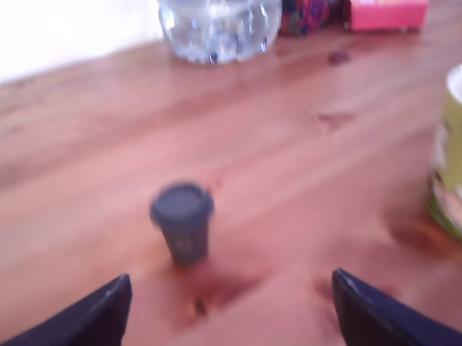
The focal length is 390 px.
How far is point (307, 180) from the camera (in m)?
0.283
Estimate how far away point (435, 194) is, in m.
0.236
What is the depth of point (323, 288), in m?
0.211
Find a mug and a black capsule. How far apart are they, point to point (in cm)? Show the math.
Mug: pixel (461, 155), depth ≈ 20.5 cm
Black capsule: pixel (183, 220), depth ≈ 20.2 cm
Difference in the image plane ≈ 15.0 cm
Depth difference = 20.5 − 20.2 = 0.3 cm
Straight-line distance = √(difference in the image plane² + depth difference²) = √(15.0² + 0.3²) = 15.0 cm
